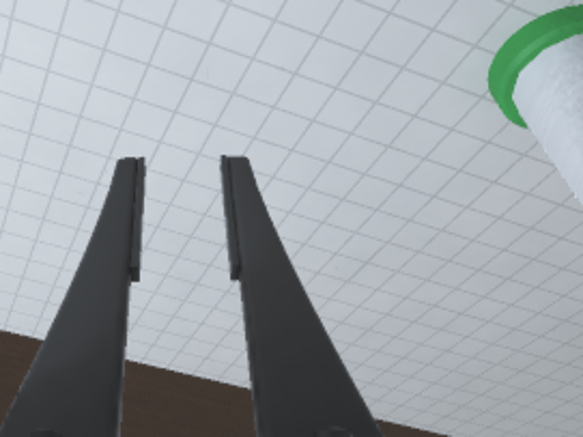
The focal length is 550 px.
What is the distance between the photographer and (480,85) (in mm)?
412

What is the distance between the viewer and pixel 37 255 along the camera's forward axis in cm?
51.0

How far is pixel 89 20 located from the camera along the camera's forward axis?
33.0cm

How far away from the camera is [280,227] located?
1.673ft

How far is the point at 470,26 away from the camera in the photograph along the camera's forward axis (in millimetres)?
374

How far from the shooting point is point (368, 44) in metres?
0.374

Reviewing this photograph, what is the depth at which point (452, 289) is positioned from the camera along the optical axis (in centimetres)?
60.3

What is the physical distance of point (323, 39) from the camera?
0.366m

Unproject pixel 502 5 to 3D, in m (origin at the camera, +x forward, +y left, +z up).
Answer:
(0.365, -0.130, 0.136)

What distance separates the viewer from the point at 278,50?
36.8cm
